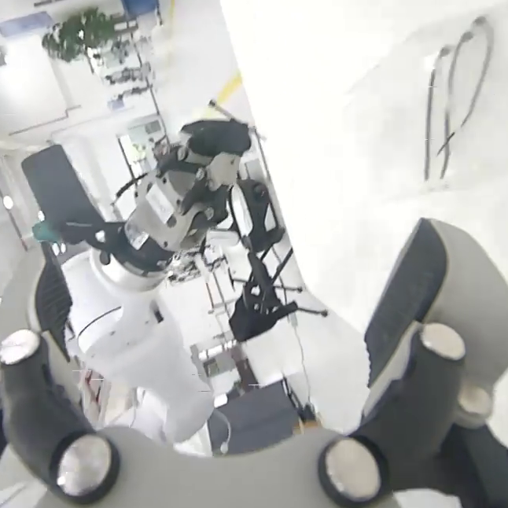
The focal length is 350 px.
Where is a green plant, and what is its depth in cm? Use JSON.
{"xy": [82, 30], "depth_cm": 515.2}
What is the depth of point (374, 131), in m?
0.315
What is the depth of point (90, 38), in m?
5.247
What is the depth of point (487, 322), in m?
0.078
